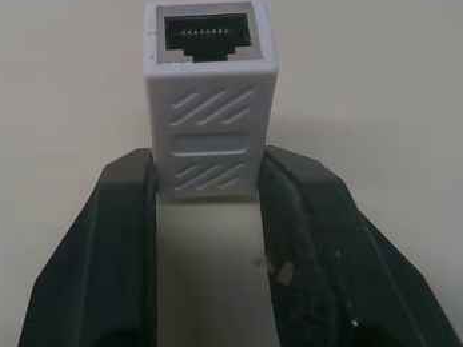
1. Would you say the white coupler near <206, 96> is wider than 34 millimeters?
no
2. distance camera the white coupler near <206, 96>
8.4 centimeters
